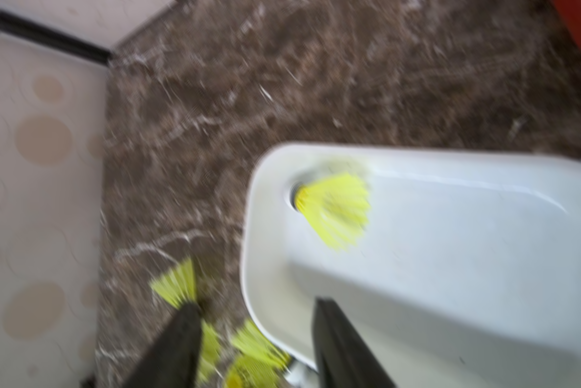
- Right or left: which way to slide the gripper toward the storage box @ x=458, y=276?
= right
